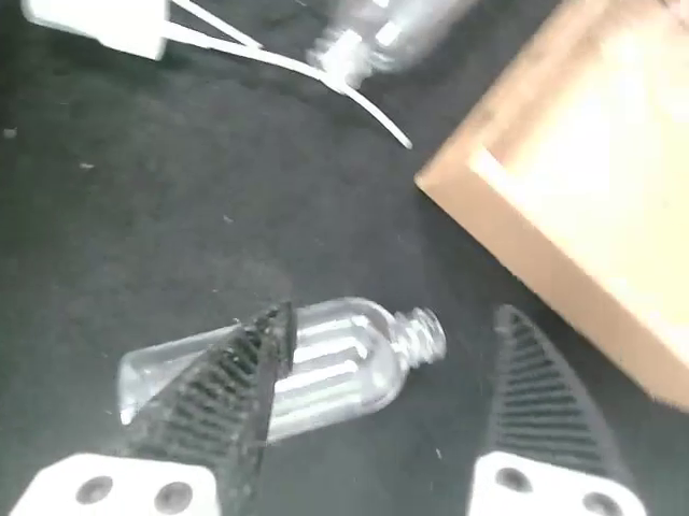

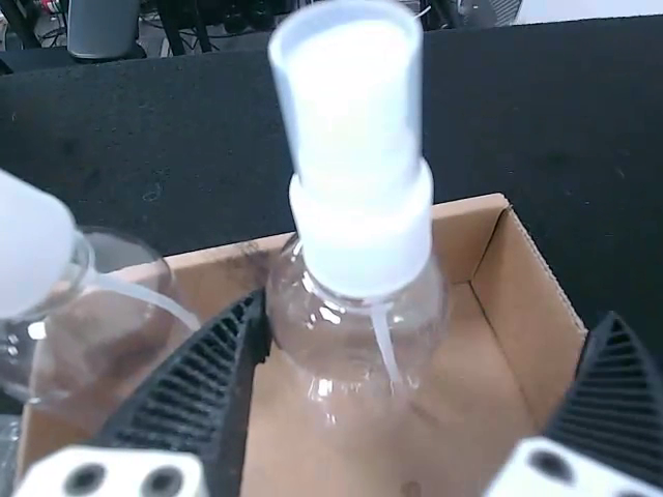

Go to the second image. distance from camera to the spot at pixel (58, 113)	0.240m
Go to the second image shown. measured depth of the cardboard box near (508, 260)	0.158m
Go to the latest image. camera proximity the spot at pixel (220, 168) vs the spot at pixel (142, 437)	the spot at pixel (142, 437)
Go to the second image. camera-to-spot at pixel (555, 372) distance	0.147m
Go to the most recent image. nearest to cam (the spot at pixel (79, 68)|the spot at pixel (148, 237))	the spot at pixel (148, 237)
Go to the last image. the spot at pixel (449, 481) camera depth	0.152m
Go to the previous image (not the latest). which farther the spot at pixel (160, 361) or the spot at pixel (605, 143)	the spot at pixel (605, 143)
